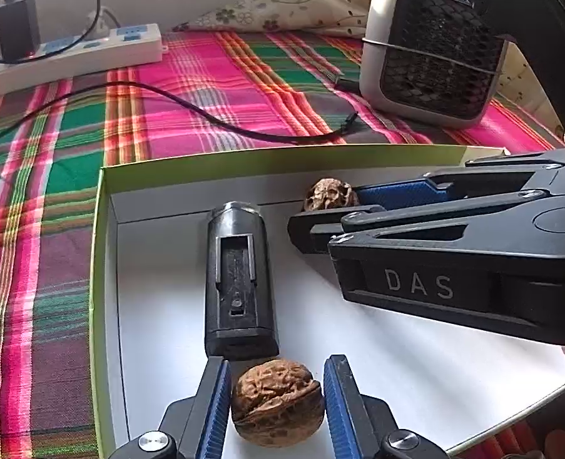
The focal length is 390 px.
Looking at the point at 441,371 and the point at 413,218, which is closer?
the point at 413,218

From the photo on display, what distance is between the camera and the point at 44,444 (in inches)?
4.01

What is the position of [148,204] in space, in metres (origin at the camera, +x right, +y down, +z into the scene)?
(-0.064, -0.013, 0.177)

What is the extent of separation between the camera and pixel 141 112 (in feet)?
0.87

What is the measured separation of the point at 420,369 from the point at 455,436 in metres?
0.03

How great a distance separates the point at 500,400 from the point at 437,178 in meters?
0.10

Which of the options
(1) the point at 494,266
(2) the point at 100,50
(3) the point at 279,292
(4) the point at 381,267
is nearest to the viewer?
(1) the point at 494,266

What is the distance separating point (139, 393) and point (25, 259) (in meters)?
0.10

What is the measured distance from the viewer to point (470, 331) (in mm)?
160

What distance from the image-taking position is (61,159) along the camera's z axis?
21.7 centimetres

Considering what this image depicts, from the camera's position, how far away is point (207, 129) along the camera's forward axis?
25.3 centimetres

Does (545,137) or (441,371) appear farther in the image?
(545,137)

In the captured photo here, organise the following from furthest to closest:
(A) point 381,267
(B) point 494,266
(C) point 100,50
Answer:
(C) point 100,50, (A) point 381,267, (B) point 494,266

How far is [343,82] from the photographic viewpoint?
1.094 ft

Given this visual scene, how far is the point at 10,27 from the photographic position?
271 millimetres

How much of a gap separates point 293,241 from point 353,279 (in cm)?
7.7

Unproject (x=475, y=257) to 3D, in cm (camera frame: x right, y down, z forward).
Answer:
(3.8, 0.5, 6.9)

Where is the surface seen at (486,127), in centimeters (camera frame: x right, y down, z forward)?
(20.4, -10.7, 34.1)

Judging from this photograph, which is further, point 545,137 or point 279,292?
point 545,137

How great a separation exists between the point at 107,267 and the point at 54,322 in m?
0.04

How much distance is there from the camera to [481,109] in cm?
28.5

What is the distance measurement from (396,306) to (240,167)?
0.364 feet

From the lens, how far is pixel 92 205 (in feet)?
0.62
